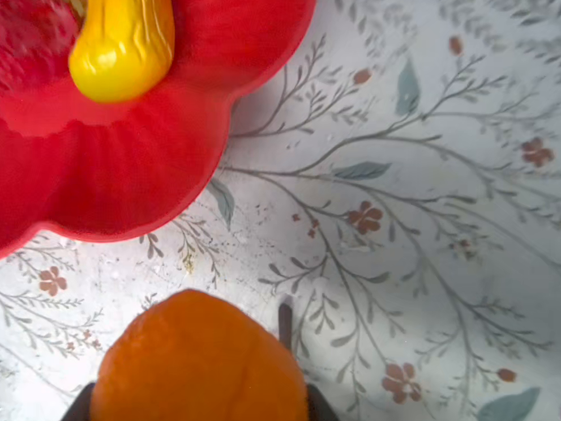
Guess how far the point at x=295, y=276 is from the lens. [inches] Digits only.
7.8
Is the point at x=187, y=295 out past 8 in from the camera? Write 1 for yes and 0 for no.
0
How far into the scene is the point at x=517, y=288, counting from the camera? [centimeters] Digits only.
21.5
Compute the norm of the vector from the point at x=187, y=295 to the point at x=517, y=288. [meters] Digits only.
0.182
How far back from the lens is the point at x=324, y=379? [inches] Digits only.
7.8
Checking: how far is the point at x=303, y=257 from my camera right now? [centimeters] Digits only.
20.0
